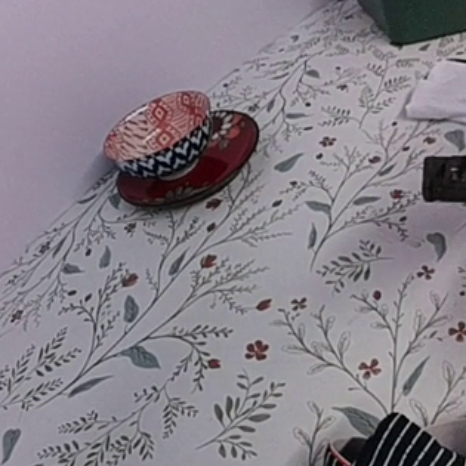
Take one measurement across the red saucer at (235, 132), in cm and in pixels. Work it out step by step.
Physical span ~ 14.7 cm
Opposite edges: (135, 204), (256, 125)
Span in pixels = sqrt((256 - 135)**2 + (204 - 125)**2) = 145 px
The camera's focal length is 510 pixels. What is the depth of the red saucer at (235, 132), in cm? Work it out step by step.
Depth = focal length * physical span / span in pixels = 510 * 14.7 / 145 = 51.7 cm
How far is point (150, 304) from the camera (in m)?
0.408
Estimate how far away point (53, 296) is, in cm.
46.1
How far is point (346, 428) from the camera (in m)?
0.280
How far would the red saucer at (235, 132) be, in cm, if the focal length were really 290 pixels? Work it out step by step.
Depth = focal length * physical span / span in pixels = 290 * 14.7 / 145 = 29.4 cm
